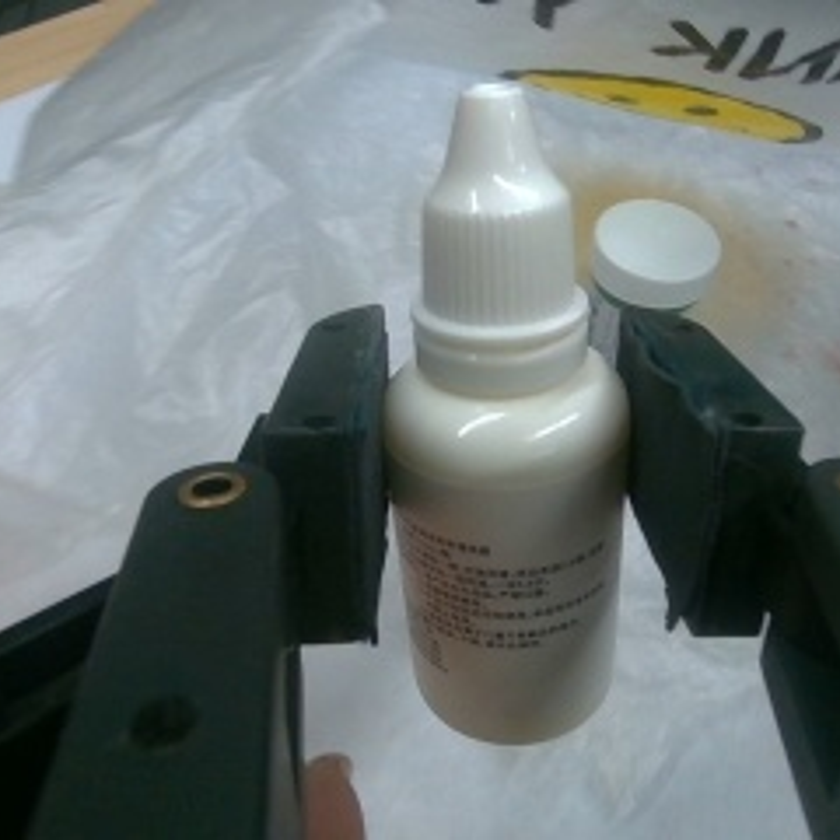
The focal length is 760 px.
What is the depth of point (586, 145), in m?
0.355
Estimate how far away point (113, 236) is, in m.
0.291
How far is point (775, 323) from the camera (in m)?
0.294
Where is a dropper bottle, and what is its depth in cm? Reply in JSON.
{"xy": [505, 439], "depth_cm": 9.2}
